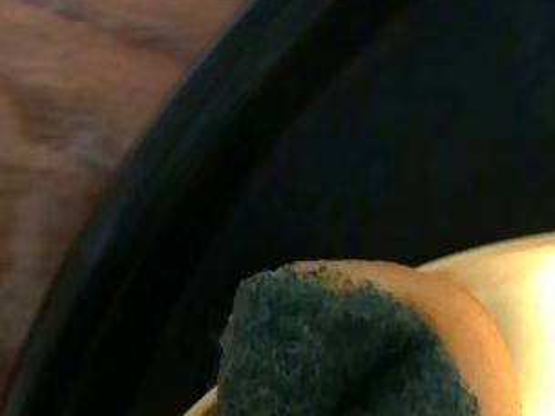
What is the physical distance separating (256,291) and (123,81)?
0.04 metres

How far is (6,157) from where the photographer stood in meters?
0.10

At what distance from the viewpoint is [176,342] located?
0.10 m

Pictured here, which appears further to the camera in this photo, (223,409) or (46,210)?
(46,210)

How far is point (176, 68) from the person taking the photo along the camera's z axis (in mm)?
100

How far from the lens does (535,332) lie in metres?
0.11

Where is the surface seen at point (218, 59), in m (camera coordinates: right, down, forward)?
(-0.010, -0.024, 0.097)

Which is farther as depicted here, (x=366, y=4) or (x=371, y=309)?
(x=366, y=4)

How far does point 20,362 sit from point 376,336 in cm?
5.8

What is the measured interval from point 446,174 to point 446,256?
1.5 centimetres

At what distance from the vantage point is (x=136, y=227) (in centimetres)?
9.5

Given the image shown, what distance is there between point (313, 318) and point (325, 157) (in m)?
0.04

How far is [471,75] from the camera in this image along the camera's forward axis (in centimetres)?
10.6

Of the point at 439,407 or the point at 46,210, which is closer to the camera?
the point at 439,407

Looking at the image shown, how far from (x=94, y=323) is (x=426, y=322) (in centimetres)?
5.2

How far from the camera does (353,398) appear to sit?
0.07m

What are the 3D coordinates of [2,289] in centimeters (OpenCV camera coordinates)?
(-4.5, 1.3, 9.6)

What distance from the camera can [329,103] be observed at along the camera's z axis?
0.336ft

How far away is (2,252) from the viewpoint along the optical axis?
0.10m

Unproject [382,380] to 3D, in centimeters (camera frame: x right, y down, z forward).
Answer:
(1.3, 2.2, 7.4)

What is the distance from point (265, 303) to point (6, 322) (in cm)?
4.7
